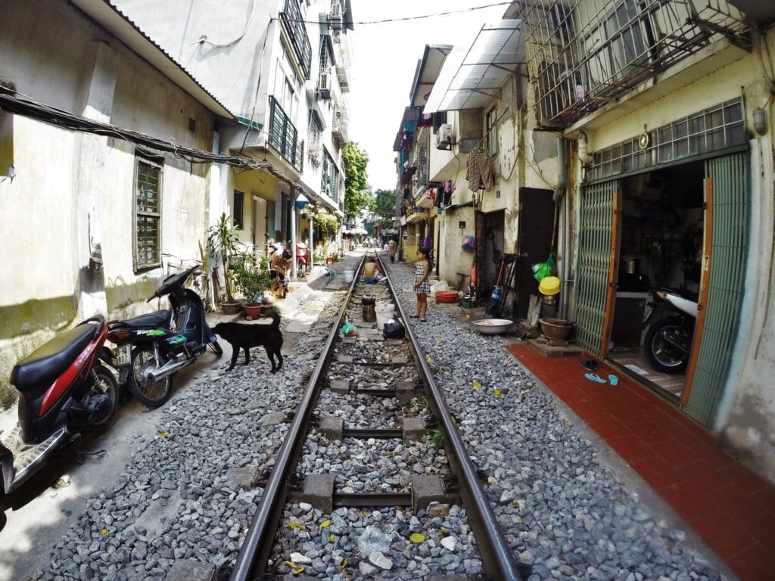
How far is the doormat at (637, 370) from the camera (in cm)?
521.5
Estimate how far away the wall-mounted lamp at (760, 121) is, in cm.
324.8
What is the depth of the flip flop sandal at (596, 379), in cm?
503.3
